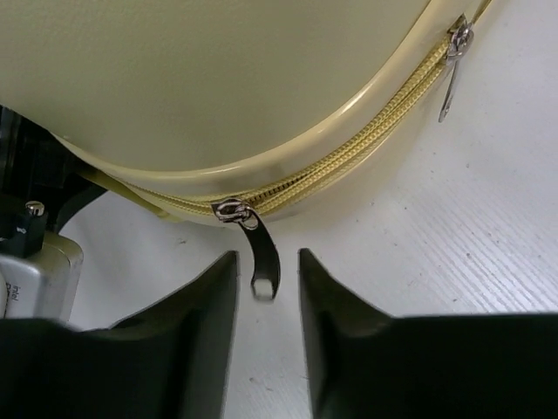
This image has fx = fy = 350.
| depth reading for the spot at pixel (88, 274) | 0.278 m |
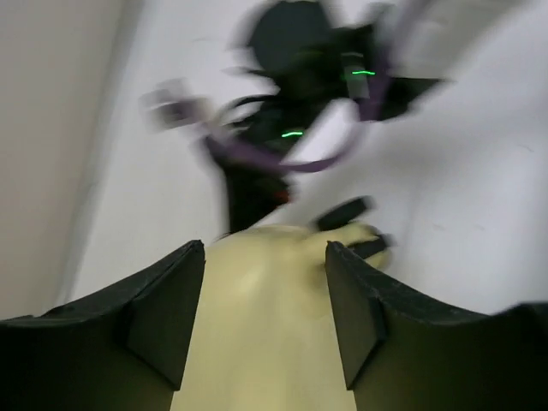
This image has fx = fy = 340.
| depth reading for the spot at pixel (468, 124) | 0.423 m |
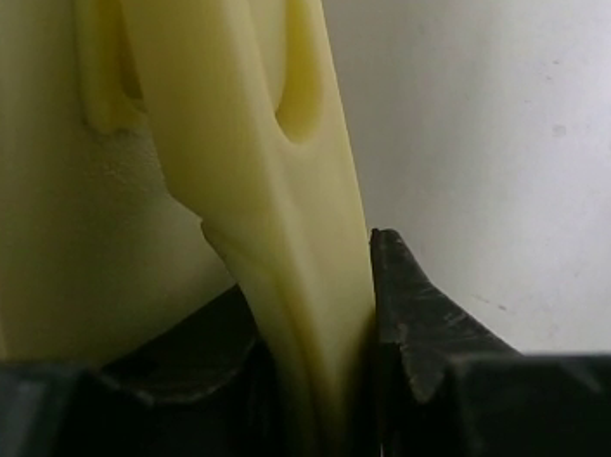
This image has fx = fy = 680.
| depth reading for the spot at pixel (440, 308) | 0.095 m |
